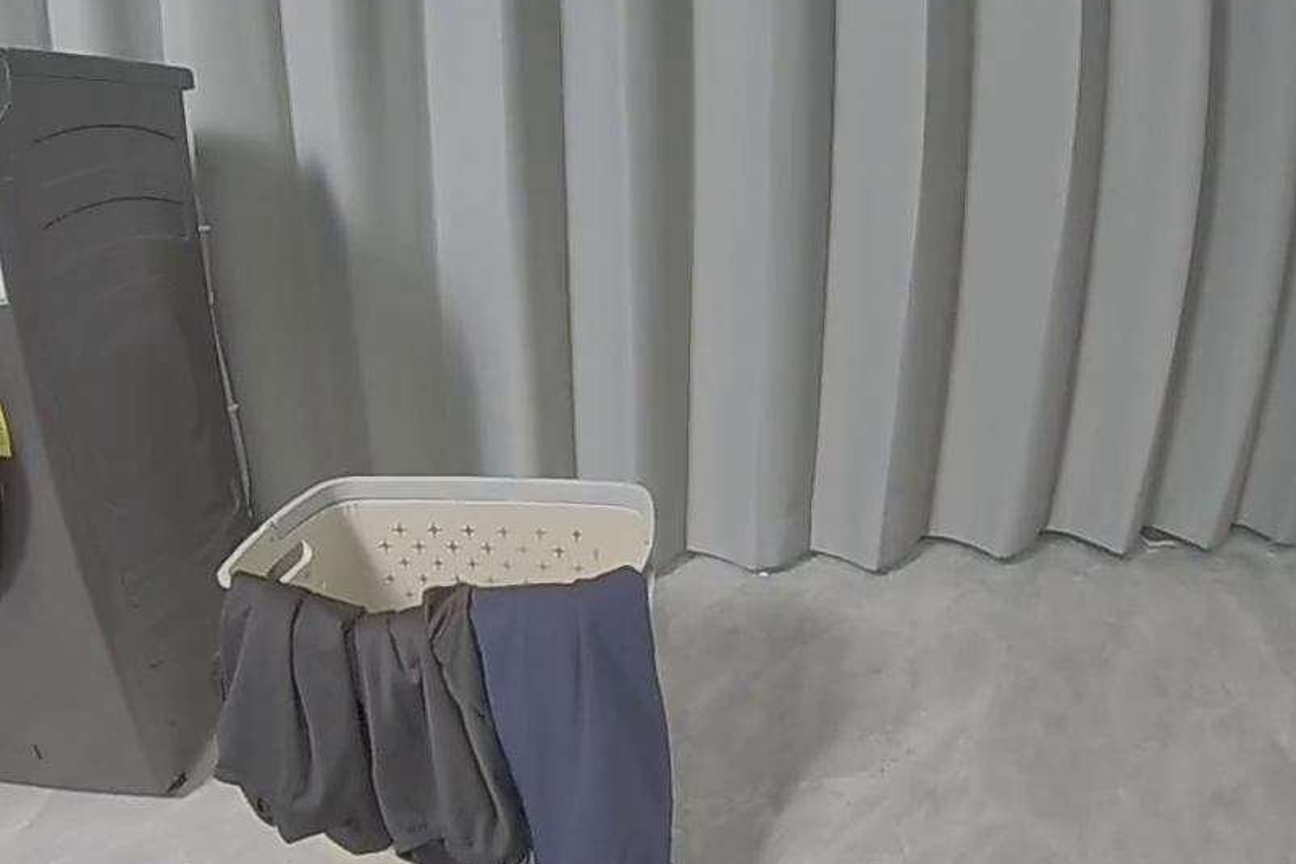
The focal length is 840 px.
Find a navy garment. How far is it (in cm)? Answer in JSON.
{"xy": [574, 693], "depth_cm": 61.8}
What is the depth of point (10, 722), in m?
0.851
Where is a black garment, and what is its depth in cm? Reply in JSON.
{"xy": [359, 727], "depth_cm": 65.4}
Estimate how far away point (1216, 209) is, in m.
1.168
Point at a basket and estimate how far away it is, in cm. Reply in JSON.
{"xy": [369, 538], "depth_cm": 91.4}
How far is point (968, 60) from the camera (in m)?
1.116
